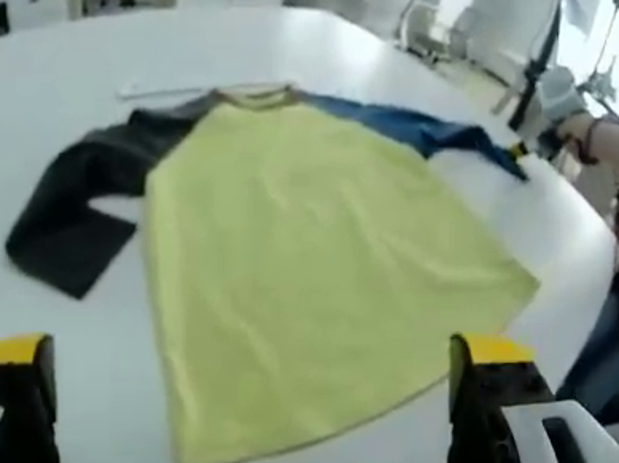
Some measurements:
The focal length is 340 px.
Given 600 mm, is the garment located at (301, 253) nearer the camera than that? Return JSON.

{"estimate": true}

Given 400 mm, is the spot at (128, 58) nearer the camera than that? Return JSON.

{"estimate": false}

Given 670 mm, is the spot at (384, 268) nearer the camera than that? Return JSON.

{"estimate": true}

